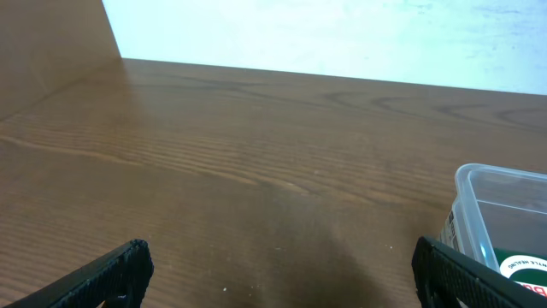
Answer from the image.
[request] Looking at the gripper, is the container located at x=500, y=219 off to its left or its right?
[reply] Right.
[request] How far is the container beyond where the jaws currently end, along the gripper axis? [cm] A rough figure will do.
[reply] 12 cm.
